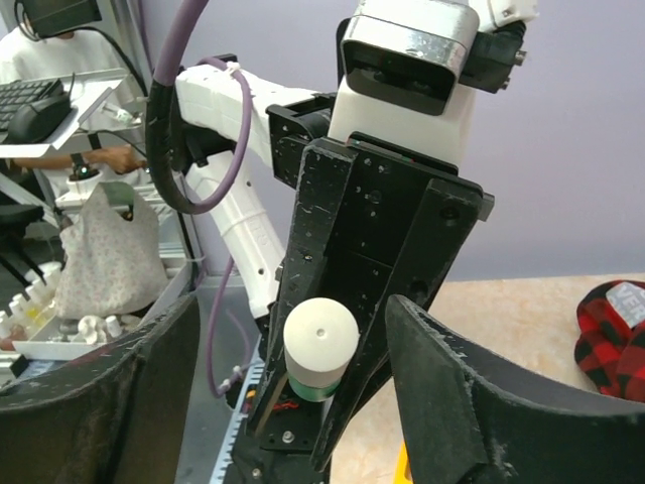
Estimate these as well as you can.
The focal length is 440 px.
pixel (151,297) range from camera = 29.7 inches.
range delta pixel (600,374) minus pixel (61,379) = 16.6 inches.
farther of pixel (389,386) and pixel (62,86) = Pixel (62,86).
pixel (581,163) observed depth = 28.0 inches.
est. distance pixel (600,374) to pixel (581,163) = 14.3 inches.
